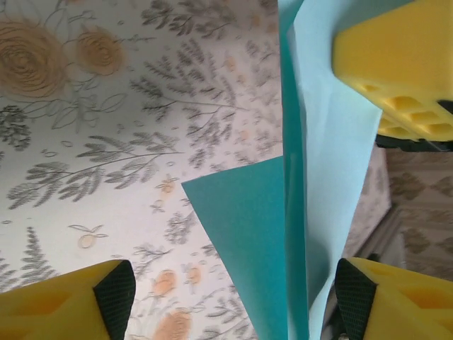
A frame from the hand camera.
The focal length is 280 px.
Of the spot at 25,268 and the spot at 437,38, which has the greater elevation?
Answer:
The spot at 437,38
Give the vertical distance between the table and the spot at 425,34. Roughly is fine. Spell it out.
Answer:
Sixteen centimetres
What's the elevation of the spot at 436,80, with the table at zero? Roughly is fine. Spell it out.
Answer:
Sixteen centimetres
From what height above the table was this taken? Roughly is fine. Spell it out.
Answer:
Eighteen centimetres
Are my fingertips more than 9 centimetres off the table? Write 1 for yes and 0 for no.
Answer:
1
